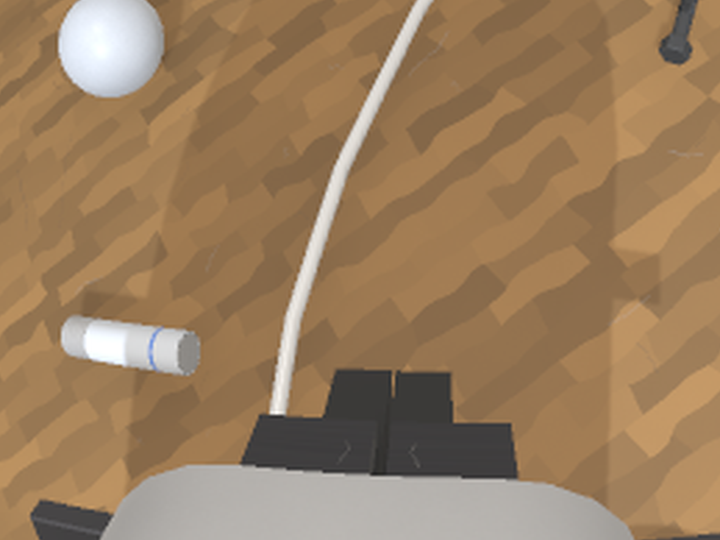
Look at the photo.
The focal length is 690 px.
Q: What's the distance to the battery located at (132, 343) from the camera position, in inches?
A: 8.5
Q: Along the viewing direction, how far away is the ball located at (112, 43), in inches?
A: 9.1
Q: distance the ball located at (112, 43) and the bolt located at (682, 26)
In inches, please.
A: 7.8
Q: Give me the depth of the spot at pixel (343, 260). In inches, please.
A: 8.5
Q: Please report the distance between the lens and the spot at pixel (426, 329). In inches, please.
A: 8.0
Q: Depth reading at the bolt located at (682, 26), in inches?
A: 7.7
Q: Along the viewing direction, how far away is the spot at pixel (51, 112), in inches?
A: 11.0
Q: What distance is the spot at pixel (543, 140) from the camera at, in inches?
A: 8.2
